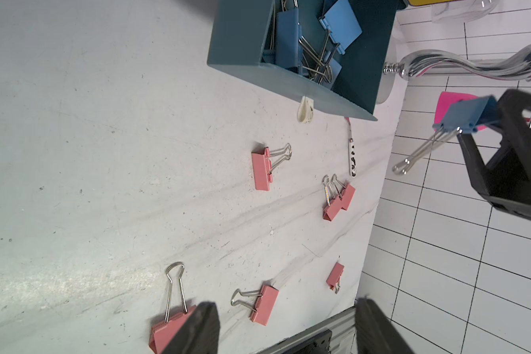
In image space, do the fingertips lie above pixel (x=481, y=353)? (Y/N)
Y
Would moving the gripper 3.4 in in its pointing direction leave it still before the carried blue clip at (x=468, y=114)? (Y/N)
Y
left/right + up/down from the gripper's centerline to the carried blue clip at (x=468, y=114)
right by 5.2 in / up by 1.2 in
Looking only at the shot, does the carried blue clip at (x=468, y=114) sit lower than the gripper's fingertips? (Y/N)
N
